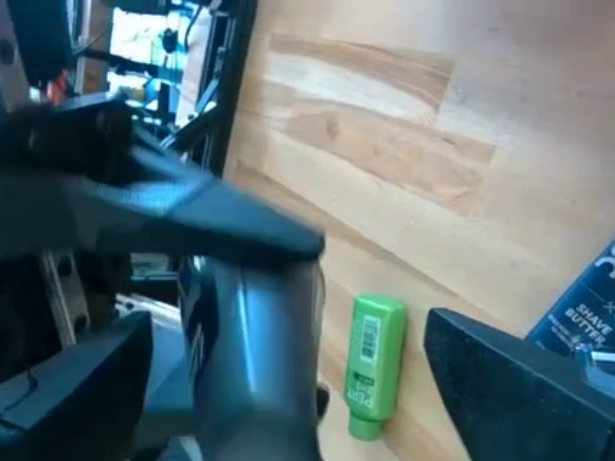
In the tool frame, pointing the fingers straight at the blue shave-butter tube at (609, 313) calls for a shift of 0.141m right and 0.037m down.
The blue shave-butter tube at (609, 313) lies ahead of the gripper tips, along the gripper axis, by 0.082m.
